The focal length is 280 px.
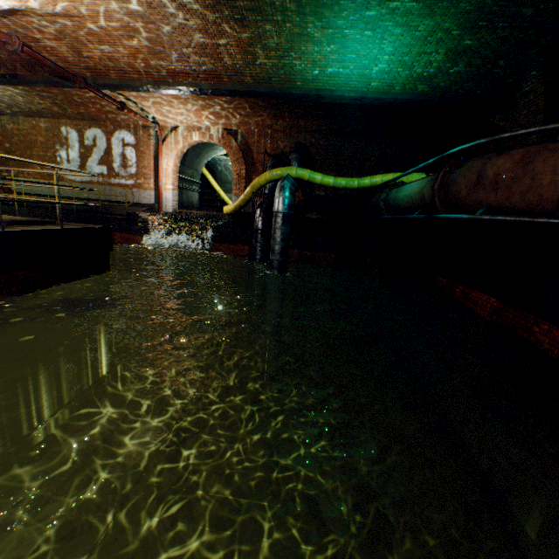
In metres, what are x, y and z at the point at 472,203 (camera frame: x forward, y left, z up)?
(4.34, -3.00, 1.17)

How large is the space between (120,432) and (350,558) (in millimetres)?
5756

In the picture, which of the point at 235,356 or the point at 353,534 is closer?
the point at 353,534

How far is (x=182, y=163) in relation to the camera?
53.4 feet

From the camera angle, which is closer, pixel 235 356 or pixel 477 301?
pixel 477 301

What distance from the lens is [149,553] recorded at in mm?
4965

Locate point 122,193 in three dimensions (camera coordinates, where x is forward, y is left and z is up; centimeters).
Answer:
(1462, 820, 450)

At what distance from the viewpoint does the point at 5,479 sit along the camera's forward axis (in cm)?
521

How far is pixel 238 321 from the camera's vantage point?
12.9 metres

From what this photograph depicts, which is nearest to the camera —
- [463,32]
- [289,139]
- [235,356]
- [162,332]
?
[463,32]

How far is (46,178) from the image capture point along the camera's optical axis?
1490 cm

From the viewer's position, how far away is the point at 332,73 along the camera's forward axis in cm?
764

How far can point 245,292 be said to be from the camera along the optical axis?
41.7 ft

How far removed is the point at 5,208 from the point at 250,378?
45.5 feet

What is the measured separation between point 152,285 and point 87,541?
31.8 ft

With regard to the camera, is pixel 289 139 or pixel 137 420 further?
pixel 289 139

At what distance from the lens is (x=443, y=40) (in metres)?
6.19

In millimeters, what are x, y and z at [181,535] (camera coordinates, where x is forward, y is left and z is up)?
(5246, 1844, -4812)

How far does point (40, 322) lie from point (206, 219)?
9.75m

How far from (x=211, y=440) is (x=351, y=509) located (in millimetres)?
3756

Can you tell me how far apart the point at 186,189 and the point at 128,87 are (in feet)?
28.0

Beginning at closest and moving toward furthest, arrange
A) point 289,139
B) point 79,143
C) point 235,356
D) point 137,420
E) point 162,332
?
point 137,420 < point 235,356 < point 162,332 < point 289,139 < point 79,143

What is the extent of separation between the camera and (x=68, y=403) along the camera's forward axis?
22.7 ft
